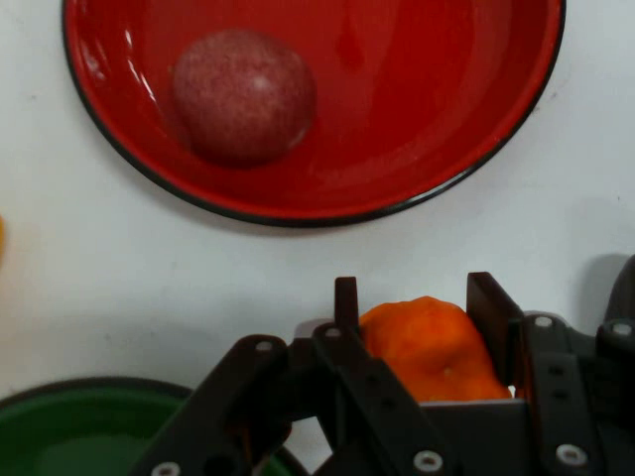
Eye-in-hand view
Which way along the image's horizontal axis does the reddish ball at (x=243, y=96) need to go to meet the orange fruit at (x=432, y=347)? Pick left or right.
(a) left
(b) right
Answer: (b)
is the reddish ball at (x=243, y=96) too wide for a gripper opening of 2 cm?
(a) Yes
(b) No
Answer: (a)
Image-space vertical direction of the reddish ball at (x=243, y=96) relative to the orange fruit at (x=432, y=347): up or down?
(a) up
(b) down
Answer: (a)
